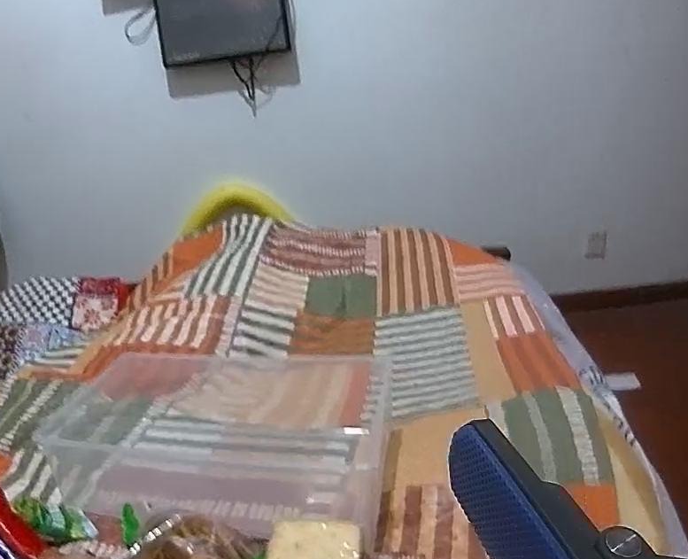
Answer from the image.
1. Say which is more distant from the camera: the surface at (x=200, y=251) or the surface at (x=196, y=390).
the surface at (x=200, y=251)
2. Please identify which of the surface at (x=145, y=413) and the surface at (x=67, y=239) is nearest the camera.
the surface at (x=145, y=413)
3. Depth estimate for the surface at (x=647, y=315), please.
roughly 1.888 m
